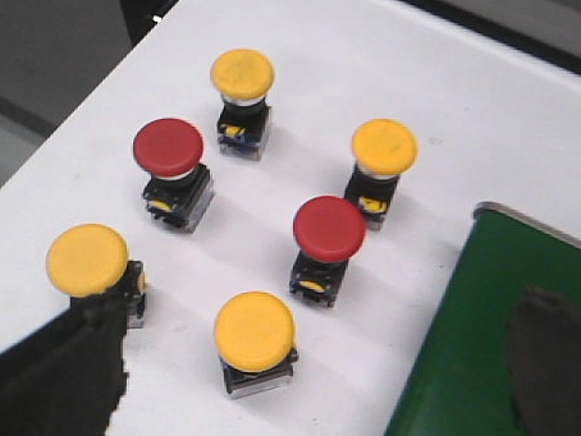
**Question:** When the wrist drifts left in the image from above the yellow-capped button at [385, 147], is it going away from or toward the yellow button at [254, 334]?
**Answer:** Toward.

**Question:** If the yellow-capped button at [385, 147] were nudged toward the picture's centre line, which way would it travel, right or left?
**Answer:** Left.

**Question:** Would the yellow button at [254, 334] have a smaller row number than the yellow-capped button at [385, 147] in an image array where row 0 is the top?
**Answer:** No.

